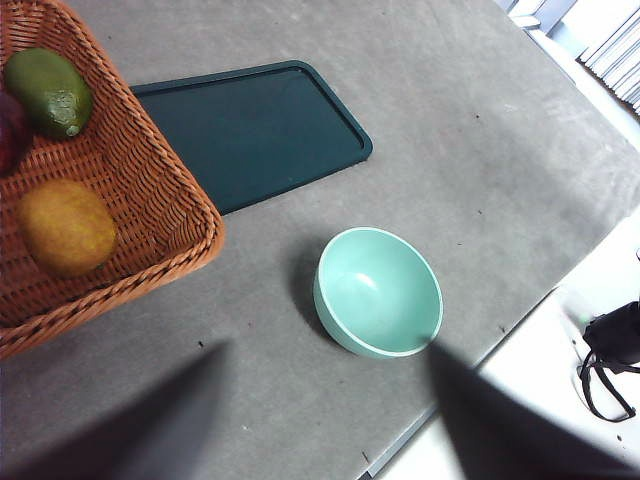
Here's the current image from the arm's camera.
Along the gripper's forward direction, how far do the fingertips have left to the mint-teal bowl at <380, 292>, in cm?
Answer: 29.4 cm.
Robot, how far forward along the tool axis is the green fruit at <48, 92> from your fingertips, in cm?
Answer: 26.3 cm.
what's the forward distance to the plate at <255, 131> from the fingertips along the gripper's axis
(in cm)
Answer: 40.1 cm.
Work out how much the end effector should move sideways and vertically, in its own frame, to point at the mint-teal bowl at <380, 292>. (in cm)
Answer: 5.1 cm to the right; 13.3 cm down.
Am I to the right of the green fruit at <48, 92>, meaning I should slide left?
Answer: Yes.
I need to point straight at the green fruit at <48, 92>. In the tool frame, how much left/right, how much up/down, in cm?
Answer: 21.5 cm to the left; 5.5 cm up.
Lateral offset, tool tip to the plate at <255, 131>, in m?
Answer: 0.080 m to the left.
